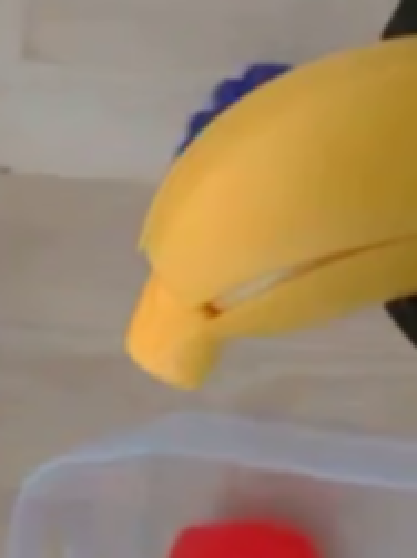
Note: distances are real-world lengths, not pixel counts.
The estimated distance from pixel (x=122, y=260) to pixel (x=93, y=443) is 8.0cm.
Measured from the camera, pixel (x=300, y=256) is 7.8cm away.
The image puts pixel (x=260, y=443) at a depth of 30.1cm.
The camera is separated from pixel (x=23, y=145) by 32.2cm.
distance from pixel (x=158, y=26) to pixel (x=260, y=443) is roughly 17.5cm
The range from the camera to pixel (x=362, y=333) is 28.3cm.
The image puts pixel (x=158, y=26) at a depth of 29.7cm.
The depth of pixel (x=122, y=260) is 31.2cm.
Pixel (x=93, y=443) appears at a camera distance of 32.5cm.
